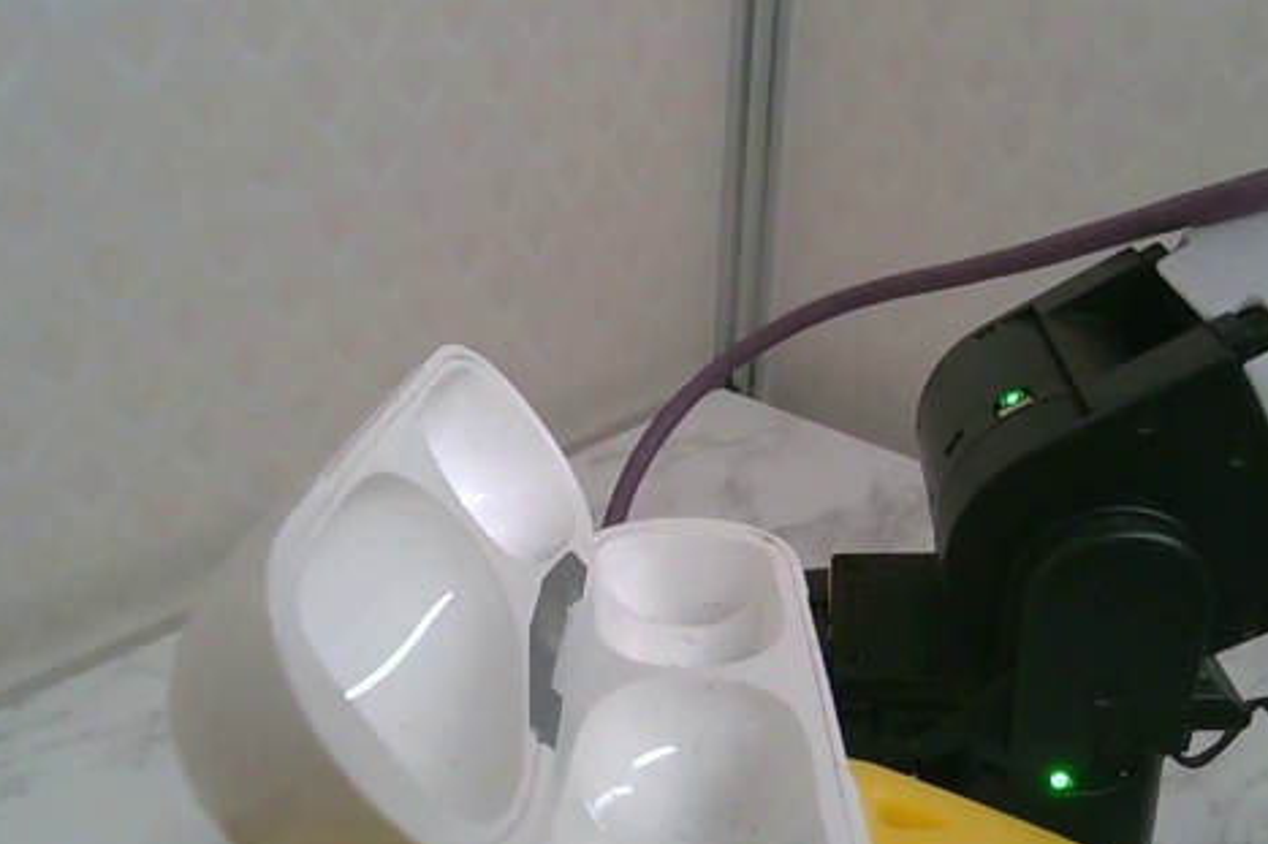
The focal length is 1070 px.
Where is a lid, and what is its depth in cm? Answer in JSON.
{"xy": [365, 709], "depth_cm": 6.0}
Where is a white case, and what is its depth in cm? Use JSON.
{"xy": [438, 685], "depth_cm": 6.7}
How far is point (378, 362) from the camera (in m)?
0.67
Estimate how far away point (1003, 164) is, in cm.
75.6
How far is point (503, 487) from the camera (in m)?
0.09
